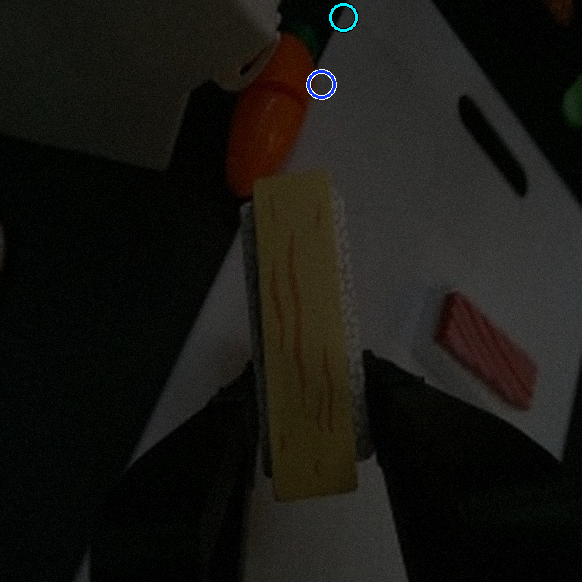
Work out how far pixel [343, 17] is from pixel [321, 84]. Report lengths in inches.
1.5 inches
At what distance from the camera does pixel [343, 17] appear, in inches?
Approximately 9.7 inches.
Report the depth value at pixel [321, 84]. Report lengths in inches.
Maybe 9.3 inches.
